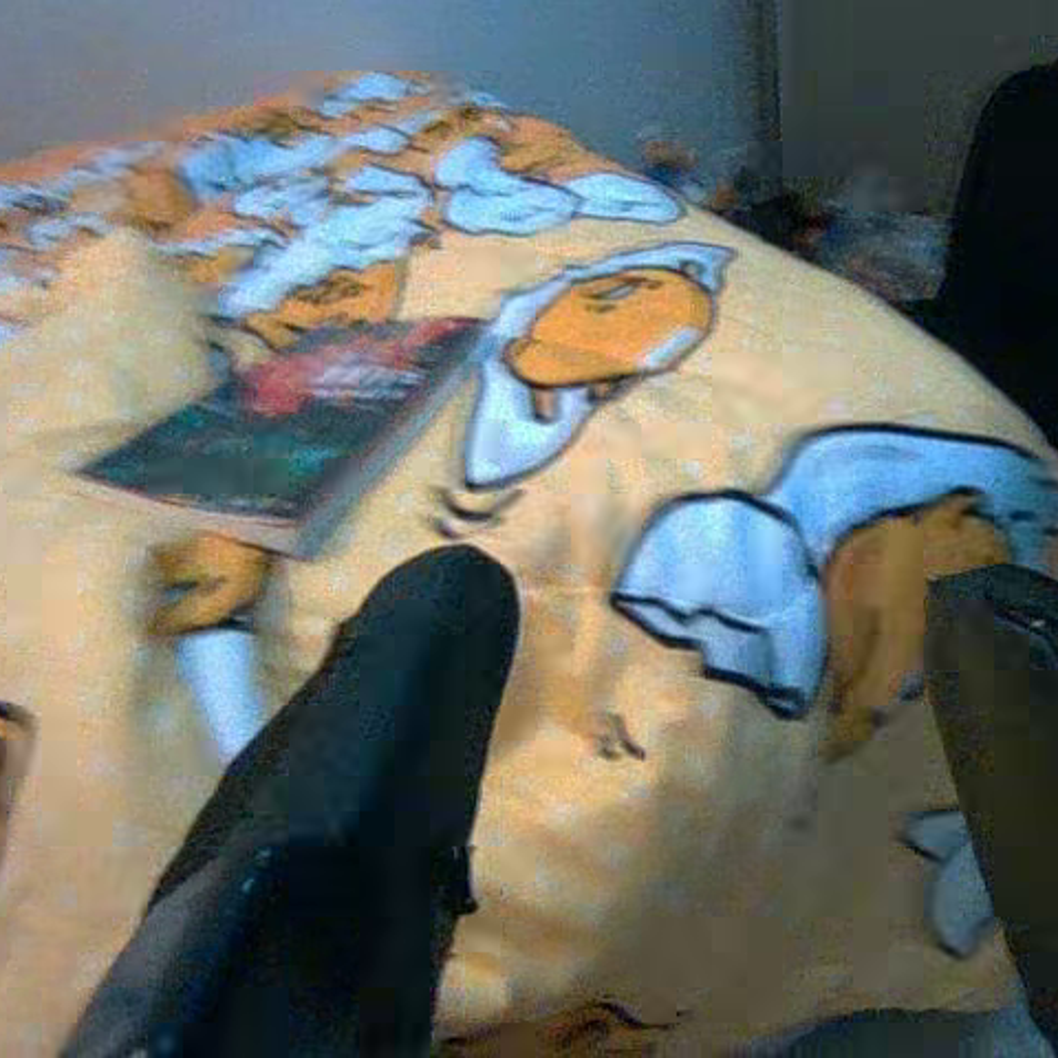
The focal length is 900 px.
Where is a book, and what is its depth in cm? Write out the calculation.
Position in the image: (261, 463)
Edge pixels: (182, 519), (472, 347)
Size in pixels = √((472 - 182)² + (519 - 347)²) = 337 px
True size ≈ 19.0 cm
Depth = focal length · true size / size in pixels = 900 · 19.0 / 337 = 50.7 cm
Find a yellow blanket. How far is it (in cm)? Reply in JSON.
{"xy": [721, 463], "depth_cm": 44.9}
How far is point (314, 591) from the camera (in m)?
0.421
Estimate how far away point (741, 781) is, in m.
0.416
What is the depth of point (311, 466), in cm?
46.1
